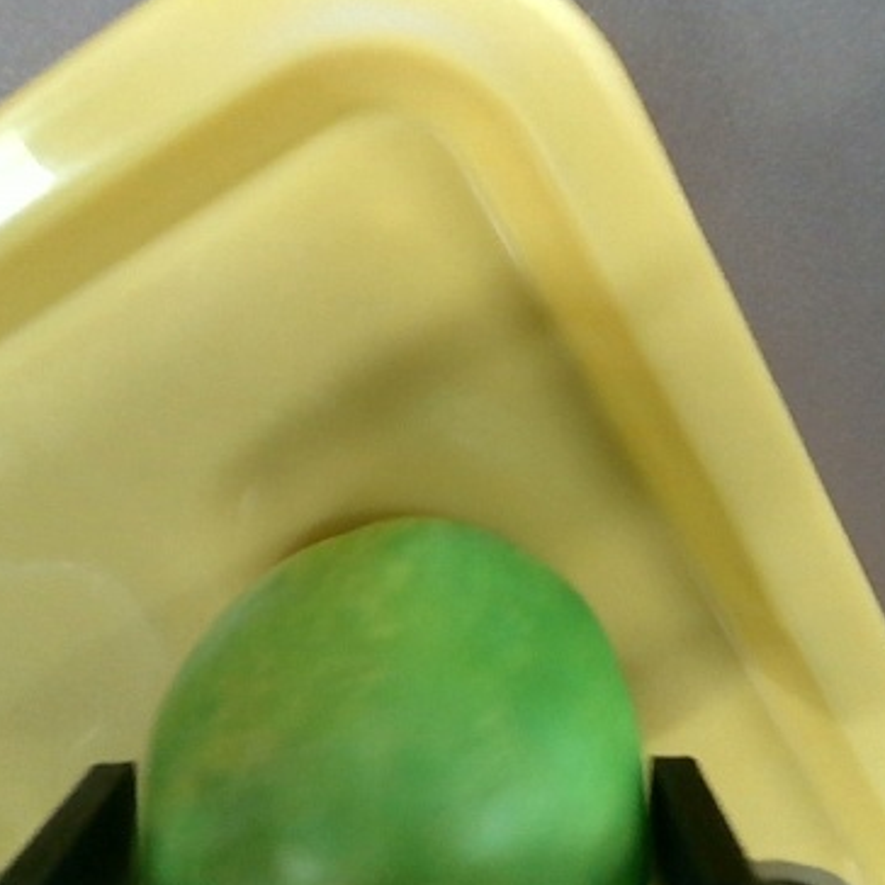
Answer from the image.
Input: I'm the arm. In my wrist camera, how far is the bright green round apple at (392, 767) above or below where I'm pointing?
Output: Nudge it 23 mm up.
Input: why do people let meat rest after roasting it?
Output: resting helps the meat hold on to its juices when you cut it.
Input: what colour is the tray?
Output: yellow
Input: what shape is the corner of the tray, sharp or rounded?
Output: it's rounded
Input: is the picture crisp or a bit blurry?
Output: a bit blurry
